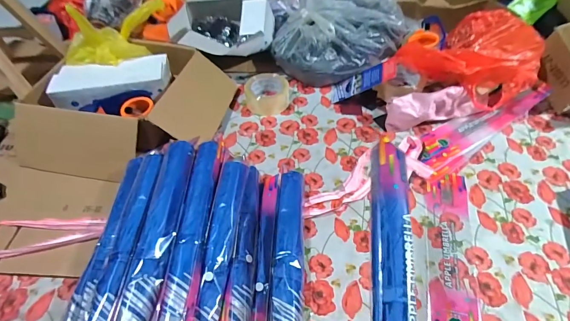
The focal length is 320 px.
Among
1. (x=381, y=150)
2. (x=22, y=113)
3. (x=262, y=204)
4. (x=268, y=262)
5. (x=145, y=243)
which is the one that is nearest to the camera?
(x=381, y=150)

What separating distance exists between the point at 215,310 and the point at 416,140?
1.672 feet

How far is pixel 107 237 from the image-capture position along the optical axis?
1.597ft

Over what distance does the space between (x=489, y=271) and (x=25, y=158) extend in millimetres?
888

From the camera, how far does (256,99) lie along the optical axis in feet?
2.550

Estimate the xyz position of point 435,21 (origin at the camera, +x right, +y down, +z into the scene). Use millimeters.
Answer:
(389, -358, 822)

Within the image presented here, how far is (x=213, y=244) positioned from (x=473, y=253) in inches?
17.03

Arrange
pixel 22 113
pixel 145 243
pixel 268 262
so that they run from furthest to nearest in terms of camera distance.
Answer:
pixel 22 113 → pixel 268 262 → pixel 145 243

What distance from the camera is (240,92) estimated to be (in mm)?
823

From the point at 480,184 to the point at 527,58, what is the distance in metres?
0.277

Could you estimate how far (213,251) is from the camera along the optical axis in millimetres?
465

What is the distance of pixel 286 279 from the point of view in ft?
1.600

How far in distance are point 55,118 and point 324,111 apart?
0.574 metres

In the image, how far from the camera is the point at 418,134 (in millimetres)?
713

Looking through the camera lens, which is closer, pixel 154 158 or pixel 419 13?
pixel 154 158

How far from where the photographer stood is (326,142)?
70.7 centimetres

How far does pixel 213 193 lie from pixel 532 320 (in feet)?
1.701

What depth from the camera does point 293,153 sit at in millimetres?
689

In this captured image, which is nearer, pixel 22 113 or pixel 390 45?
pixel 22 113

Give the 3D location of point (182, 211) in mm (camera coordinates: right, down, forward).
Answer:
(-155, 78, 480)

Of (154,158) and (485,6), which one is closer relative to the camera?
(154,158)

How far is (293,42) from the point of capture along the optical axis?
81.1cm

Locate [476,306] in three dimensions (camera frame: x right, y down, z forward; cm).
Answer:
(29.2, 22.2, 48.5)
